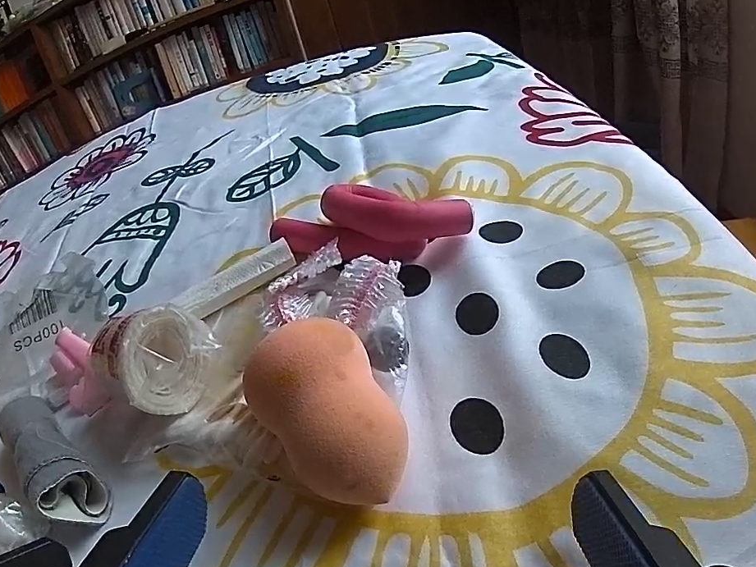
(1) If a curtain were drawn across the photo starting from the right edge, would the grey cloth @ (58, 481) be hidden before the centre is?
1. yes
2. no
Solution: 2. no
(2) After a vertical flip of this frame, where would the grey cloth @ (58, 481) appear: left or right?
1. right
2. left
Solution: 2. left
